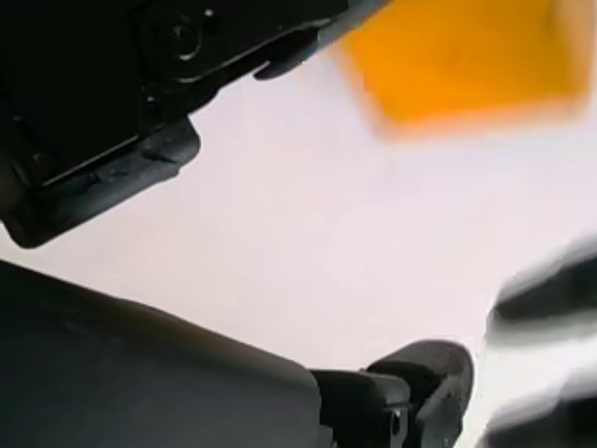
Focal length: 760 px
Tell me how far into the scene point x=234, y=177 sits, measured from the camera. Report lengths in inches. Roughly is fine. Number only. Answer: 16
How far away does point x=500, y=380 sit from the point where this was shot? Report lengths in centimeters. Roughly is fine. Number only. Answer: 56
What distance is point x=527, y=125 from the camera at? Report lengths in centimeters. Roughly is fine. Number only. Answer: 31
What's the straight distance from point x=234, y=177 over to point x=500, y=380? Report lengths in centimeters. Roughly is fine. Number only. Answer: 28
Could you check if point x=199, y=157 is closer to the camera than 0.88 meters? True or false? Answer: true
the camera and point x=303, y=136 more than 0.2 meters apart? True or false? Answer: true
